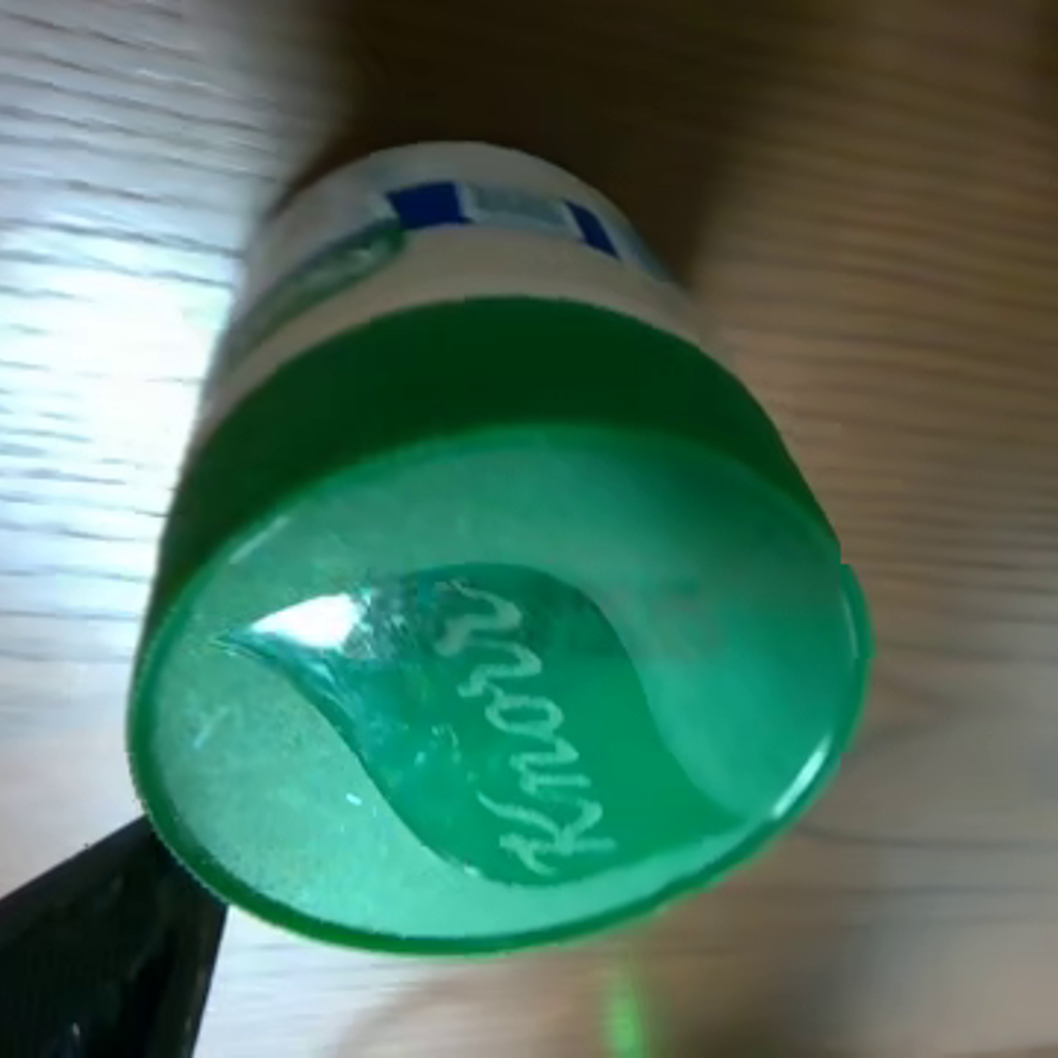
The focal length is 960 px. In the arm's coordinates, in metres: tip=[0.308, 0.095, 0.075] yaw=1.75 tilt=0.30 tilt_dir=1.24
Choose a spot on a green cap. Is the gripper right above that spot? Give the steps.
Green cap: pixel (506, 656)
Going straight down, the gripper lands at: (516, 460)
Gap right in the picture ≈ -0.011 m
Gap up in the picture ≈ 0.034 m, ignoring height (the point only appears below the landing spot because of the viewpoint)
Picture right, in the arm's axes = (cos(yaw), sin(yaw)) = (cos(1.75), sin(1.75)) = (-0.178, 0.984)
Picture up, in the arm's axes = (-sin(yaw), cos(yaw)) = (-0.984, -0.178)
Move = gap right × picture right + gap up × picture up = -0.011 × (-0.178, 0.984) + 0.034 × (-0.984, -0.178) = (-0.031, -0.017) m
Target = tip + move = (0.308, 0.095) + (-0.031, -0.017) = (0.277, 0.078) m
Length of the move = √((-0.031)² + (-0.017)²) = 0.035 m
Lined up (within 0.02 m)? 0.035 ≥ 0.02, so no
